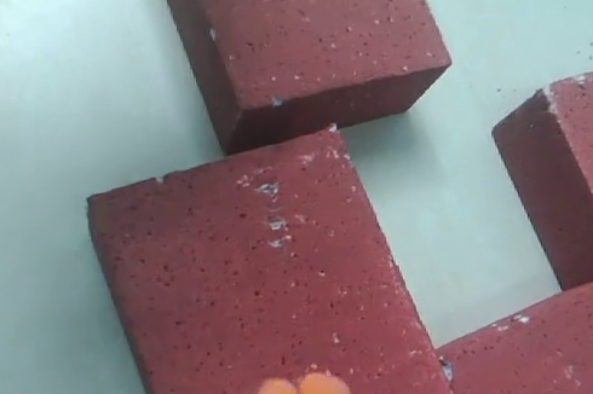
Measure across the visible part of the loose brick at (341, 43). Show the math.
Actual size ≈ 12.6 cm
Edge pixels: (196, 78), (435, 21)
Size in the image = √((435 − 196)² + (78 − 21)²) = 246 px
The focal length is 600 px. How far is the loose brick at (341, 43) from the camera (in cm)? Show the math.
Distance from the camera = focal length × actual size / size in the image = 600 × 12.6 / 246 = 30.7 cm
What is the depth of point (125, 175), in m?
0.296
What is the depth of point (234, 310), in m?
0.247
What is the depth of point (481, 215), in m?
0.351
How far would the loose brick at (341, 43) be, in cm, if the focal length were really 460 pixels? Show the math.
Distance from the camera = focal length × actual size / size in the image = 460 × 12.6 / 246 = 23.6 cm
